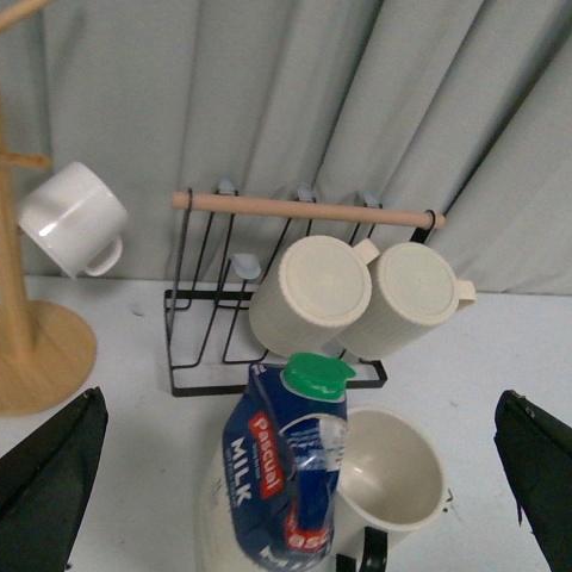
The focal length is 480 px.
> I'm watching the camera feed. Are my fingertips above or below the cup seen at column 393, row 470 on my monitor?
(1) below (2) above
2
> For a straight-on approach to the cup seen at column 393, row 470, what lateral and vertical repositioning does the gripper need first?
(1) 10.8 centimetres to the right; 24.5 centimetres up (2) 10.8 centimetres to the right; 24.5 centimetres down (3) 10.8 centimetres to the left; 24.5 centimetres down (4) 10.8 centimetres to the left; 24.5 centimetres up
2
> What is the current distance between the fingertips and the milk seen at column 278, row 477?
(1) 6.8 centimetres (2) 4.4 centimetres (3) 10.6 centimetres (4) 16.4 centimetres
4
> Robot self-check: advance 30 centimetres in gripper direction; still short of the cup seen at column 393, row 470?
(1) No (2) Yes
1
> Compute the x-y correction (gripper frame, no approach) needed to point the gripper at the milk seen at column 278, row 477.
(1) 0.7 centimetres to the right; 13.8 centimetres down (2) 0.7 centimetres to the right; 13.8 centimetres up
1
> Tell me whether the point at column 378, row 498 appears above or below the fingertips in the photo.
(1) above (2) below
2
